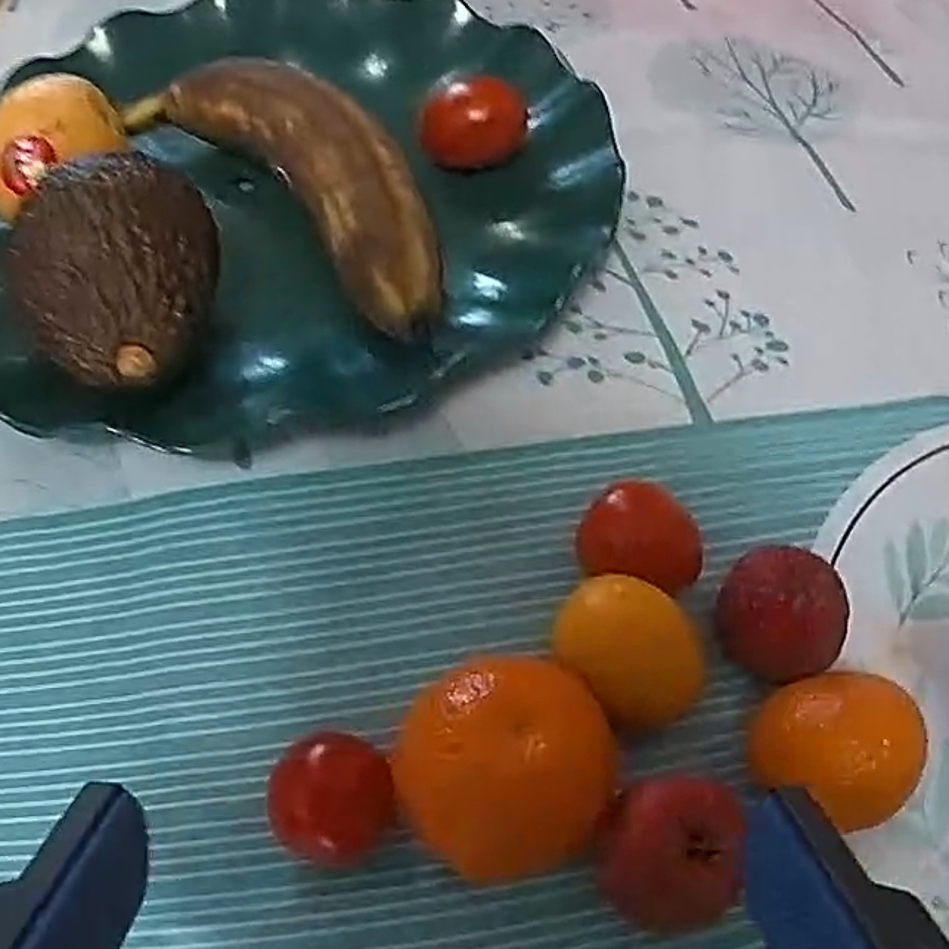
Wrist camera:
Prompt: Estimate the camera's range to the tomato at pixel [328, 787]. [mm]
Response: ~178mm

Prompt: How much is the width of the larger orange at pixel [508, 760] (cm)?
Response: ~4.4cm

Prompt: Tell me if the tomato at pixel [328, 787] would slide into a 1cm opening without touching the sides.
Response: Nope

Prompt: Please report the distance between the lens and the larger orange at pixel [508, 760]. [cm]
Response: ~16.8cm

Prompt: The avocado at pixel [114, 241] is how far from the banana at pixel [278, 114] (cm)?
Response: ~8.5cm

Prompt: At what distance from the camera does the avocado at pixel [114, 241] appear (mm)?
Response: ~204mm

